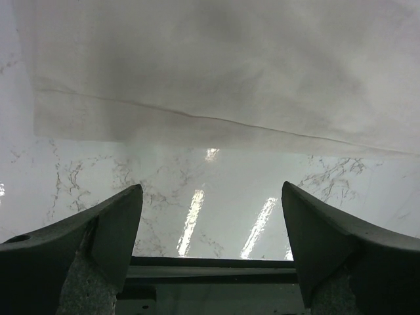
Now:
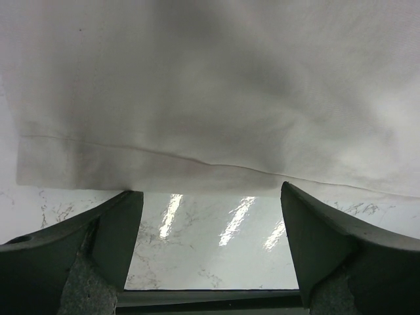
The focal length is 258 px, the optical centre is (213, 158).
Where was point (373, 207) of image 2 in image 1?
[359, 165]
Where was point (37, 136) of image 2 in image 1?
[49, 94]
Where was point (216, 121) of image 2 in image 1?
[196, 76]
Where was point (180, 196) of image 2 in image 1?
[173, 152]
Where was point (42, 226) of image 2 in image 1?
[57, 184]
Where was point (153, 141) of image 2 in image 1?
[144, 96]
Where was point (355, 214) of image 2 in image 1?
[342, 174]
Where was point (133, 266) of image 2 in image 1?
[138, 230]
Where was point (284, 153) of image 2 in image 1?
[260, 106]
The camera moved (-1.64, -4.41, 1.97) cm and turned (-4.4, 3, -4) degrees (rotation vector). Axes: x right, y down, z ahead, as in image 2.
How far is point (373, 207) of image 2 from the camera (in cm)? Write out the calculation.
Same point in image 1: (359, 165)
Lens distortion: small
Corrected for the turn = (359, 165) rotated by (4.4, -3, 4) degrees = (341, 155)
Parallax in y = 155 - 207 = -52 px
Pixels from centre = 155 - 158 = -3 px
Depth = (focal length × move down - pixels from centre × move ahead) / parallax = (258 × (-4.41) - (-3) × 1.97) / (-52) = (-1137.78 - (-5.91)) / (-52) = -1131.87 / (-52) = 21.8 cm
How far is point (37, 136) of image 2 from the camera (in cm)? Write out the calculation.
Same point in image 1: (49, 94)
Lens distortion: small
Corrected for the turn = (49, 94) rotated by (4.4, -3, 4) degrees = (31, 57)
Parallax in y = 57 - 136 = -79 px
Pixels from centre = 57 - 158 = -101 px
Depth = (focal length × move down - pixels from centre × move ahead) / parallax = (258 × (-4.41) - (-101) × 1.97) / (-79) = (-1137.78 - (-198.97)) / (-79) = -938.81 / (-79) = 11.9 cm
